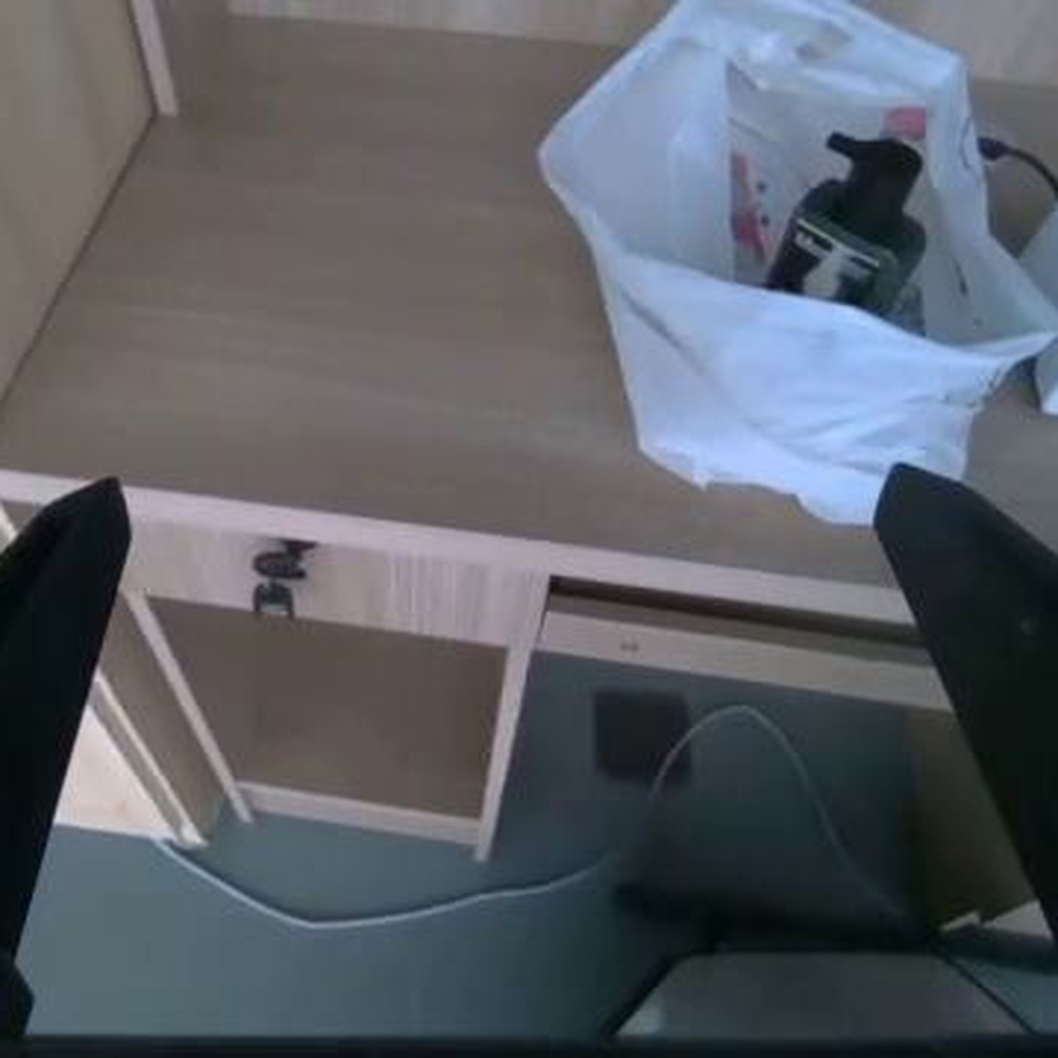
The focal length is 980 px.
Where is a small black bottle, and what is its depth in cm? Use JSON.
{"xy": [850, 251], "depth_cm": 48.0}
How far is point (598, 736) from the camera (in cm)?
115.9
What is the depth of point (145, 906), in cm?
106.2
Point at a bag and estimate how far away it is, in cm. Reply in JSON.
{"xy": [797, 395], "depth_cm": 45.4}
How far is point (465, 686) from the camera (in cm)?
106.8
